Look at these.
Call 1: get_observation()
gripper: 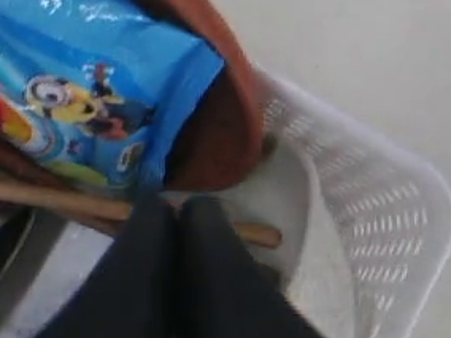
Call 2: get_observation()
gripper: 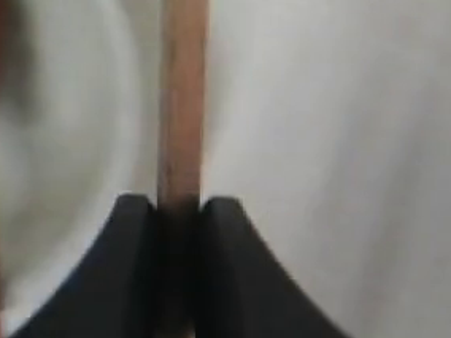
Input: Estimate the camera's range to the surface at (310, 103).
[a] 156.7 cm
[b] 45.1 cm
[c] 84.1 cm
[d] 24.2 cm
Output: d
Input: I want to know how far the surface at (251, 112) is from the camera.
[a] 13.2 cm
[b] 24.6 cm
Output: b
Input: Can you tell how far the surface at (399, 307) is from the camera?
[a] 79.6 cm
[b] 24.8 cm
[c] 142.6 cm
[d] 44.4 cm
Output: b
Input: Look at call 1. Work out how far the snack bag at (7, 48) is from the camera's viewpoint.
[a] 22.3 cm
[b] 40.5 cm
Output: a
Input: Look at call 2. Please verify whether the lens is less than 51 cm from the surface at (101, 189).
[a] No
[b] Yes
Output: b
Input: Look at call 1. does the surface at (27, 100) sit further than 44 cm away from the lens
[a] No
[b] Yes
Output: a
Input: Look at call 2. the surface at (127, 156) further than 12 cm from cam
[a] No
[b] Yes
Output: b
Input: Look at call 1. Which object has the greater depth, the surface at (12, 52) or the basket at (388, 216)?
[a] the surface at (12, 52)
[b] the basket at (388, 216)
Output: b
